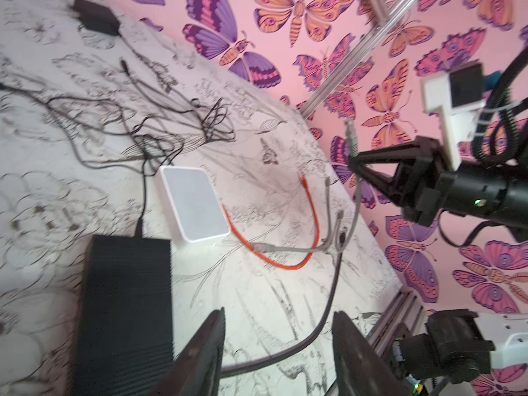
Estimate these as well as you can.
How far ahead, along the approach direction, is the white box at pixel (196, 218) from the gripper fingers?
Roughly 0.177 m.

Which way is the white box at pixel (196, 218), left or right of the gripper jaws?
Left.

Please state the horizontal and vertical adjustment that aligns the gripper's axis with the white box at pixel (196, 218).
Left 0.098 m, down 0.061 m.

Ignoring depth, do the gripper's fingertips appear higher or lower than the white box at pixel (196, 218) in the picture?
Lower.

